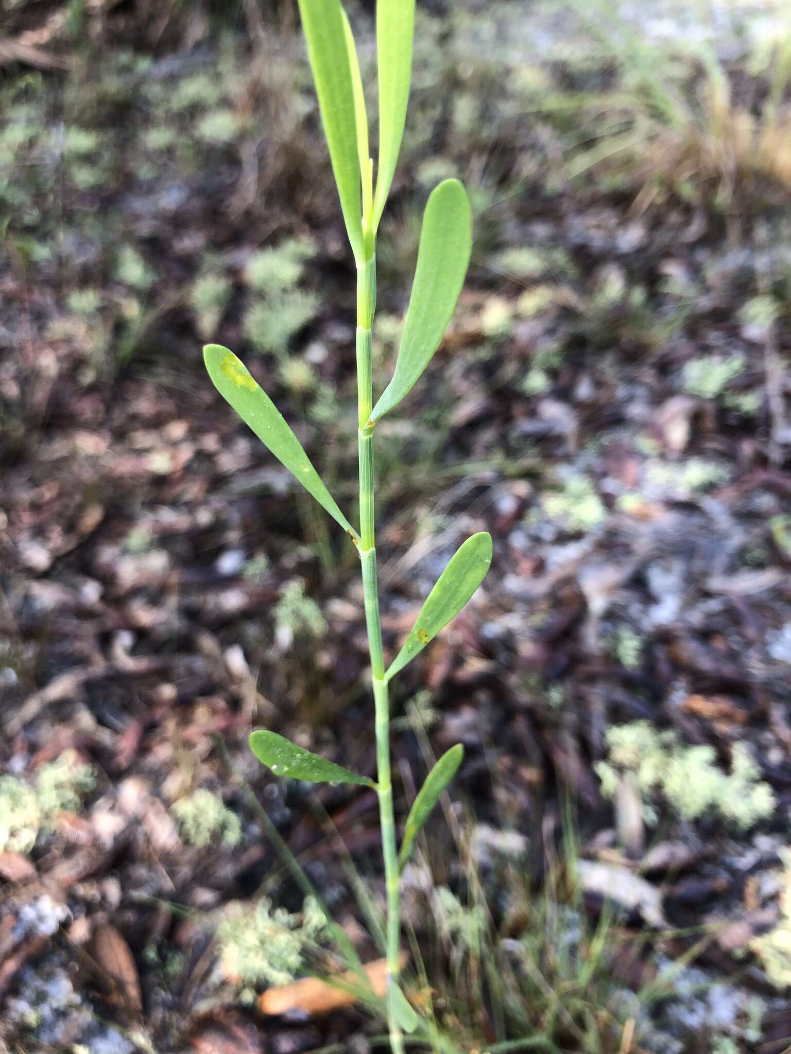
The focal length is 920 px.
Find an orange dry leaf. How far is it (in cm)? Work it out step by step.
Position in the image: (323, 992)
Endpoints: (258, 1007), (405, 959)
Size in pixels = √((405 − 258)² + (1007 − 959)²) = 155 px
Real size ≈ 5.2 cm
Depth = focal length × real size / size in pixels = 920 × 5.2 / 155 = 30.9 cm
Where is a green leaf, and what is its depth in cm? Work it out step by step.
Position in the image: (432, 287)
Endpoints: (378, 420), (460, 183)
Size in pixels = √((460 − 378)² + (420 − 183)²) = 251 px
Real size ≈ 4.9 cm
Depth = focal length × real size / size in pixels = 920 × 4.9 / 251 = 18.0 cm
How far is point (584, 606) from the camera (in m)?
0.417
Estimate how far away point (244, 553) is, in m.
0.451
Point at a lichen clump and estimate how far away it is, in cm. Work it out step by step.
Position in the image: (685, 776)
Endpoints: (608, 751), (773, 805)
Size in pixels = √((773 − 608)² + (805 − 751)²) = 174 px
Real size ≈ 6.8 cm
Depth = focal length × real size / size in pixels = 920 × 6.8 / 174 = 36.0 cm
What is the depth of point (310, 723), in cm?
37.9
